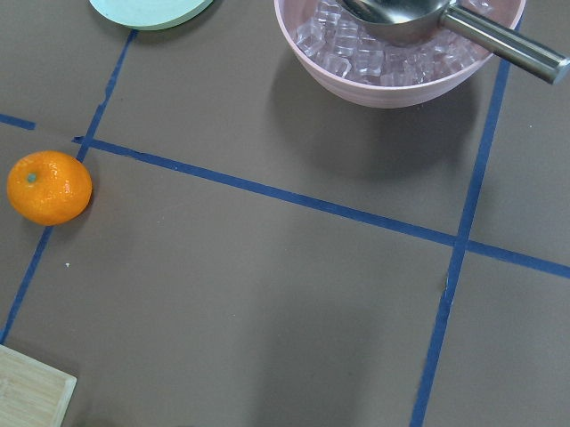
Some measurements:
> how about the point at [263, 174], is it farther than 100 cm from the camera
No
